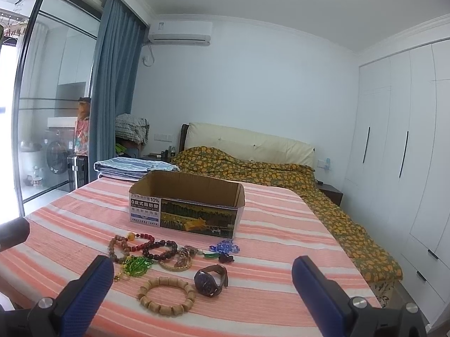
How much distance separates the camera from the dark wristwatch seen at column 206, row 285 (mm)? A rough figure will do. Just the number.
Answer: 336
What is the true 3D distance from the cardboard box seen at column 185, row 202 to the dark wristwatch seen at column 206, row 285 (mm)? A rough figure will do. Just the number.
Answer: 224
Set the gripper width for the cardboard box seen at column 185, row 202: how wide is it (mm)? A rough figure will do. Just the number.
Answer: 281
